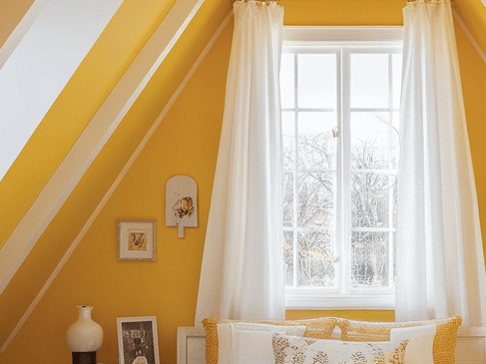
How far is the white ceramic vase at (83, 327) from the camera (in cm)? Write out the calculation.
Edges: (84, 305), (84, 352)
Actual size ~ 22.4 cm
Size in the image = 352 - 305 = 47 px
Focal length ~ 840 px
Distance from the camera = focal length * actual size / size in the image = 840 * 22.4 / 47 = 400.3 cm
